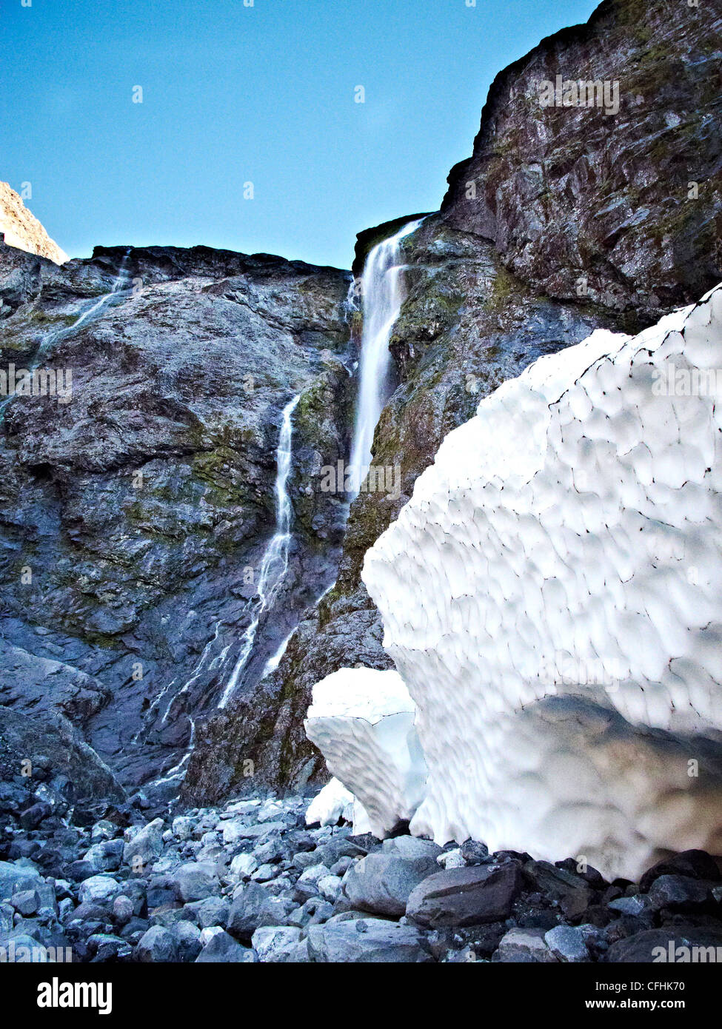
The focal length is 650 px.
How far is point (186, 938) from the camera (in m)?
4.25
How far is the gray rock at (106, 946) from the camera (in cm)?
437.5
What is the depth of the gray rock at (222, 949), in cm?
398.4
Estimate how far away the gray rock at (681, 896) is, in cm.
300.6
